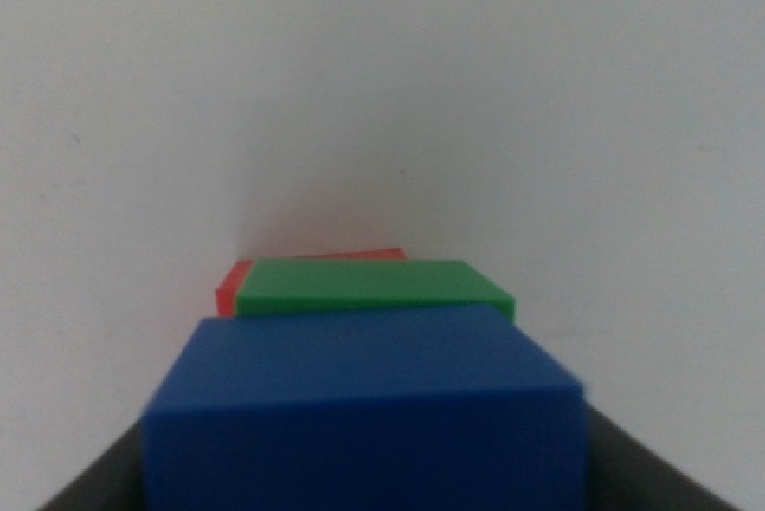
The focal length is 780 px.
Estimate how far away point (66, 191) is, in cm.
23.4
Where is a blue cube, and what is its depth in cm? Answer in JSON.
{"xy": [364, 435], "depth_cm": 10.4}
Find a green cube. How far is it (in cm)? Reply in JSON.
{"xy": [289, 284], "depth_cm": 18.6}
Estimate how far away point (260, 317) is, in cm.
15.9
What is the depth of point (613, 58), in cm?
24.4
